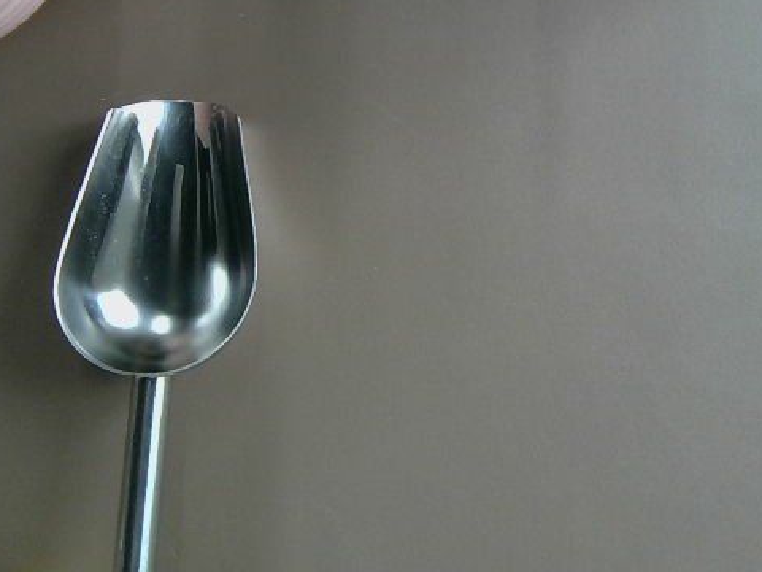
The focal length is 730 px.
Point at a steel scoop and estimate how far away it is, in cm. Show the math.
Pixel: (154, 262)
Edges: (52, 301), (214, 353)
Size in the image = sqrt((214 - 52)**2 + (353 - 301)**2) = 170 px
Real size ~ 8.2 cm
Depth = focal length * real size / size in the image = 730 * 8.2 / 170 = 35.2 cm
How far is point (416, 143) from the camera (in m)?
0.414
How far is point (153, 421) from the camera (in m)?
0.352
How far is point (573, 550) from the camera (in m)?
0.397
